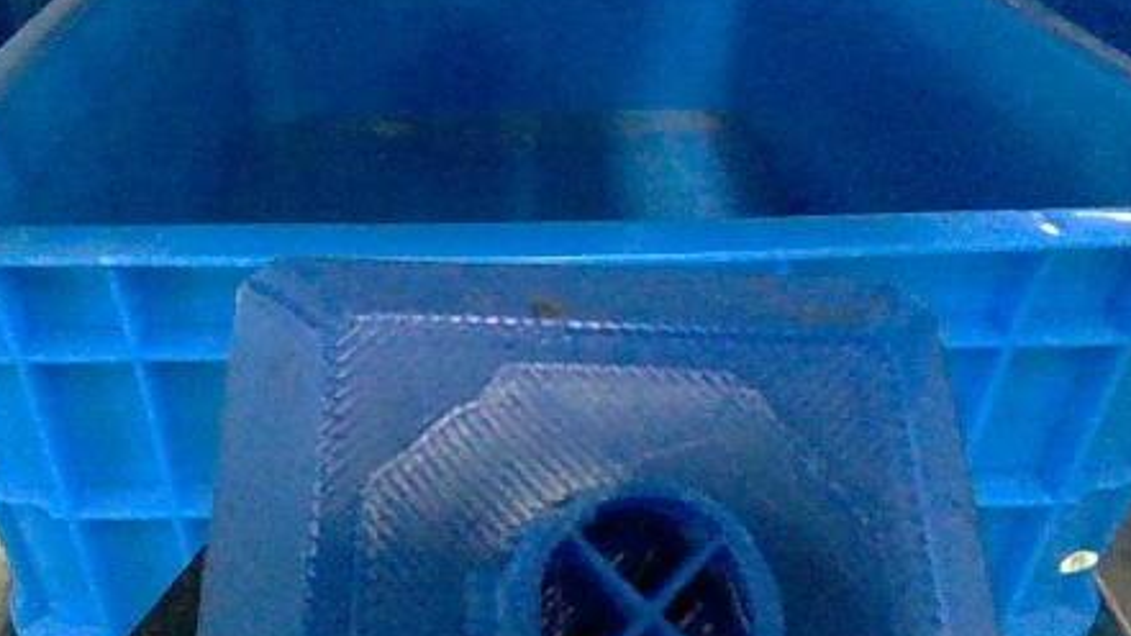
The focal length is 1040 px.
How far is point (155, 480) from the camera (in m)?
0.246
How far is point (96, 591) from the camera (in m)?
0.263
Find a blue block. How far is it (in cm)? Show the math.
Position in the image: (598, 560)
Edges: (206, 565), (980, 565)
Apparent size = 980 - 206 = 774 px
Actual size ≈ 4.7 cm
Distance = focal length × actual size / apparent size = 1040 × 4.7 / 774 = 6.3 cm
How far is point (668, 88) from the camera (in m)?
0.617
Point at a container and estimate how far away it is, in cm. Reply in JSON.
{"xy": [734, 67], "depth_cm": 59.3}
